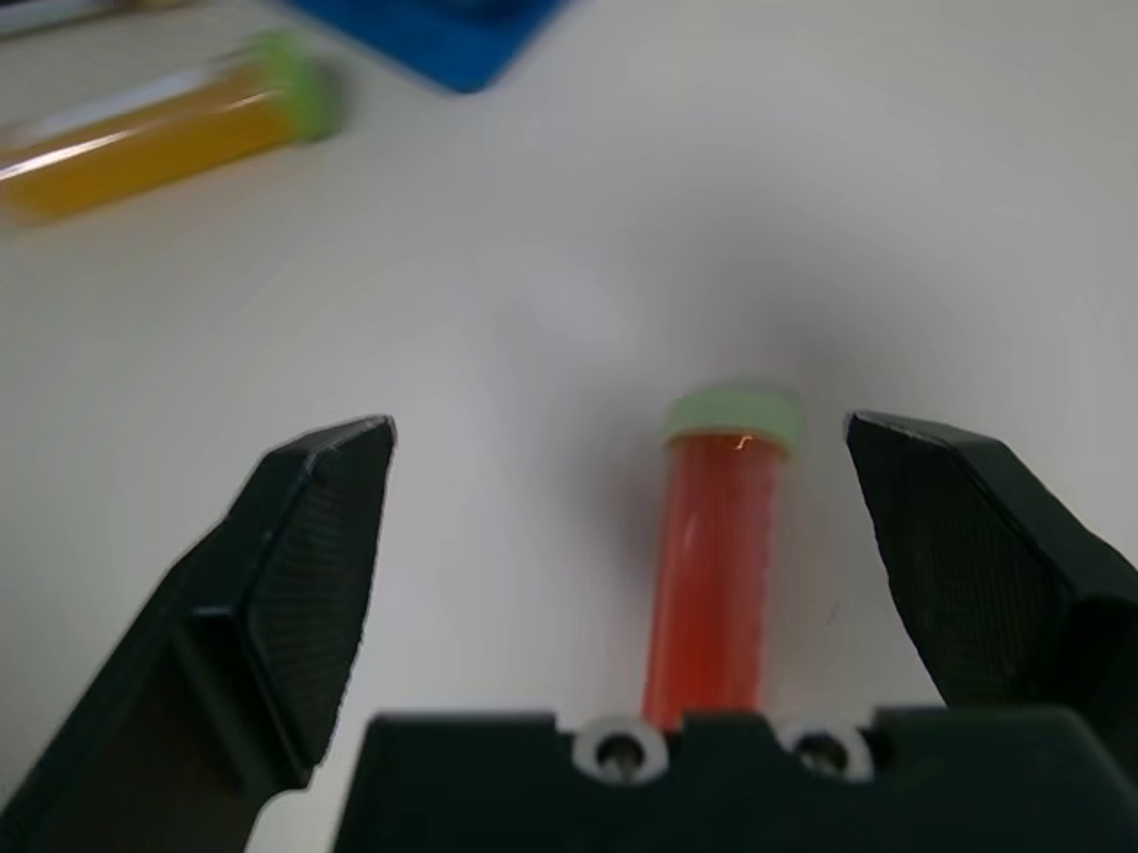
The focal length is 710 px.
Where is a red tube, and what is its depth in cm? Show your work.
Pixel: (733, 436)
Endpoints: (663, 553), (767, 566)
Size in the image = √((767 − 663)² + (566 − 553)²) = 105 px
Actual size ≈ 2.5 cm
Distance from the camera = focal length × actual size / size in the image = 710 × 2.5 / 105 = 16.9 cm
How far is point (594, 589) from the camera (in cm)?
18.0
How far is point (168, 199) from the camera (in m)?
0.231
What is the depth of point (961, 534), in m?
0.074
